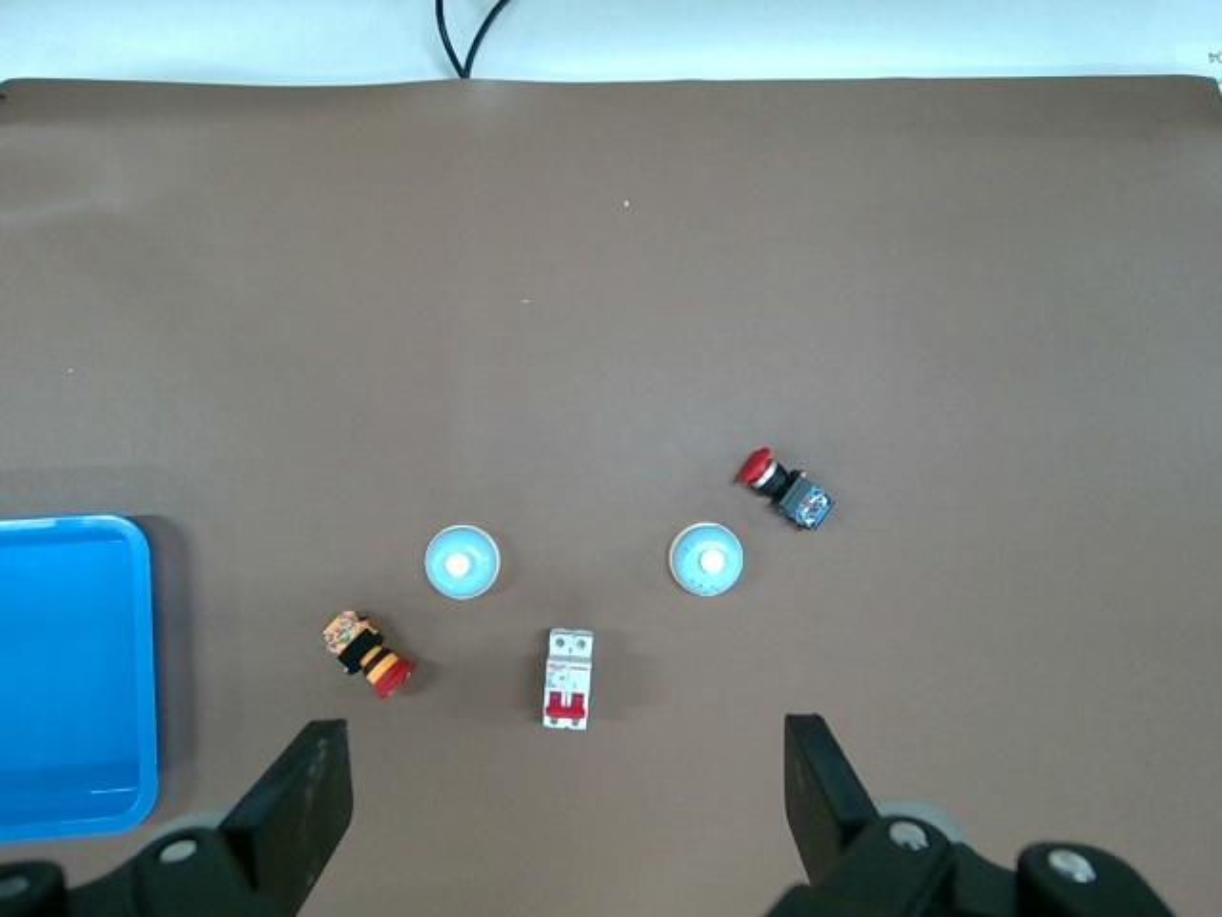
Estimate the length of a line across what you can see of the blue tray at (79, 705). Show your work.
True size: about 26.0 cm
Edge pixels: (79, 516), (79, 835)
Size in pixels = 835 - 516 = 319 px
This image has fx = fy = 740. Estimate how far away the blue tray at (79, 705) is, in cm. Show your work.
Depth = focal length * true size / size in pixels = 740 * 26.0 / 319 = 60.3 cm
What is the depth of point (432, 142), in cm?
66.4
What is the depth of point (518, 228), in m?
0.663
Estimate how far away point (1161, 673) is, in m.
0.663
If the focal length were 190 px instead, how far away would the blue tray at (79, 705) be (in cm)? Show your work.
Depth = focal length * true size / size in pixels = 190 * 26.0 / 319 = 15.5 cm
